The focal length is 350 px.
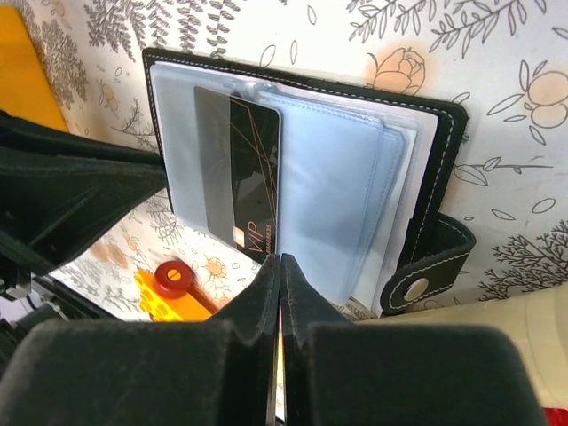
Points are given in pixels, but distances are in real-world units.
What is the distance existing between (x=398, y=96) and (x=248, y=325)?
9.3 cm

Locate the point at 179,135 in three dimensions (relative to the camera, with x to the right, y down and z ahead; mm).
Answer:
(-56, -43, 185)

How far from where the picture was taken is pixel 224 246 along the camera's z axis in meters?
0.226

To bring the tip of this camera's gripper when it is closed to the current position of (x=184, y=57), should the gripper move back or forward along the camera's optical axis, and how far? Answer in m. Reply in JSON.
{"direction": "forward", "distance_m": 0.019}

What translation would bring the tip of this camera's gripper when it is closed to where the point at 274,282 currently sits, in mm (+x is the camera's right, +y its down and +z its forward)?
(-2, 1, -40)

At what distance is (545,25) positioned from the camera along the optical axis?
0.308 feet

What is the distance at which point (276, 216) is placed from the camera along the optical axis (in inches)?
6.62

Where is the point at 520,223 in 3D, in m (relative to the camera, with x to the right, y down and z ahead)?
(0.083, 0.002, 0.121)

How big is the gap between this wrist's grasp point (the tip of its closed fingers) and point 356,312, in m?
0.057

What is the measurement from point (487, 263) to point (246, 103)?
117mm

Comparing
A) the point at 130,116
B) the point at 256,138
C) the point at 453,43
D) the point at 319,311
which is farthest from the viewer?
the point at 130,116

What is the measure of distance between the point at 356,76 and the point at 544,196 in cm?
7.6

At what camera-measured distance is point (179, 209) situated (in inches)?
8.58

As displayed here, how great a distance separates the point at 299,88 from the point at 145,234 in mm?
197

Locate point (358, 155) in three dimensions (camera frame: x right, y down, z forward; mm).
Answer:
(28, -23, 131)

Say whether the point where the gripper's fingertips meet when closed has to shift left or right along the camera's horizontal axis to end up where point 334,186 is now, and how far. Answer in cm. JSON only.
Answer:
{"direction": "right", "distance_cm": 2.2}

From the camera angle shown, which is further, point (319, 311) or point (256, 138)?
point (256, 138)

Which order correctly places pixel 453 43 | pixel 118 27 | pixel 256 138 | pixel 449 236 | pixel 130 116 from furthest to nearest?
pixel 130 116 > pixel 118 27 > pixel 256 138 > pixel 449 236 > pixel 453 43

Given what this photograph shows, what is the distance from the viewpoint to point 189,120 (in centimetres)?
17.6

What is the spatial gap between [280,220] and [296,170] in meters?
0.030

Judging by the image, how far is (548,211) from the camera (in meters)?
0.114

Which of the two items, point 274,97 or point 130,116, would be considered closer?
point 274,97

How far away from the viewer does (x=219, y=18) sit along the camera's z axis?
0.149 meters

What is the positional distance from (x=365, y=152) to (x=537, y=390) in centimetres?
9.0

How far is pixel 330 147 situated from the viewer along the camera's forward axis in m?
0.135

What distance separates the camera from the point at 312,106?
5.18 inches

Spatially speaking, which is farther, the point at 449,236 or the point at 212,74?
the point at 212,74
